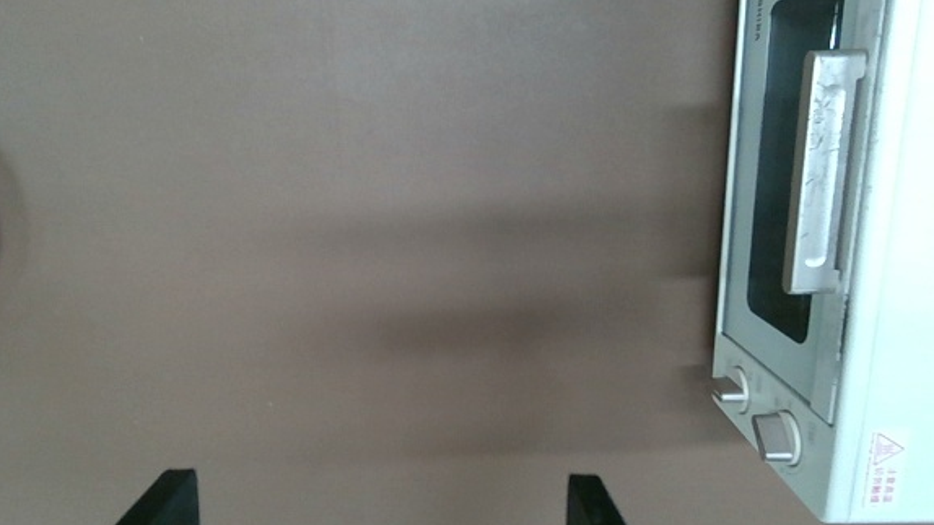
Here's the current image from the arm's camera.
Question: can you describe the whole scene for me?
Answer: it's a mostly empty, brownish-grey surface with some soft shadows across it. on the right is part of a light-coloured appliance with a dark window, a handle, knobs and a small warning sticker. two black gripper tips show along the bottom edge.

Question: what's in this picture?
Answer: a pale microwave or small oven sits at the right on a plain brownish surface, with two dark gripper tips poking in at the bottom.

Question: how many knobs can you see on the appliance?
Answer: there are two knobs.

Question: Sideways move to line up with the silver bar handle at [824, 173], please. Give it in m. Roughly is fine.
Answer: right 0.23

